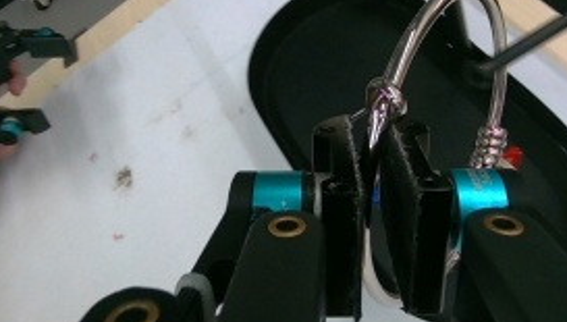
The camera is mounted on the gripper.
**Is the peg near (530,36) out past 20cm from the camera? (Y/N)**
N

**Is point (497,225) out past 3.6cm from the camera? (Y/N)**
Y

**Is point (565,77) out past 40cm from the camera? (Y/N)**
N

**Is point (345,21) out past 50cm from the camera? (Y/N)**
N

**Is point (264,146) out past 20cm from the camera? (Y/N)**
Y

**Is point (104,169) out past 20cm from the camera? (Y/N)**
Y

